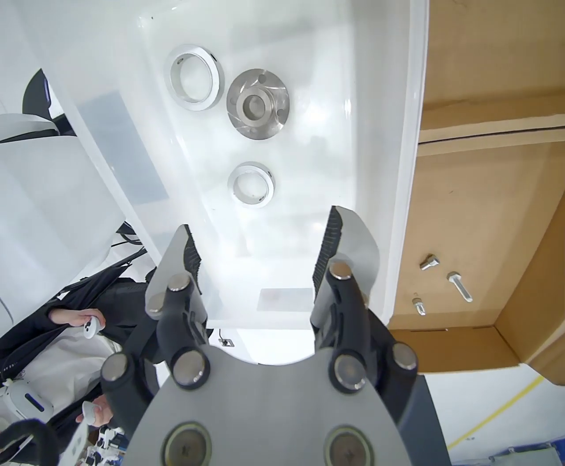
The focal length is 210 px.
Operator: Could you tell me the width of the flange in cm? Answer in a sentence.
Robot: The flange measures 5.5 centimeters across.
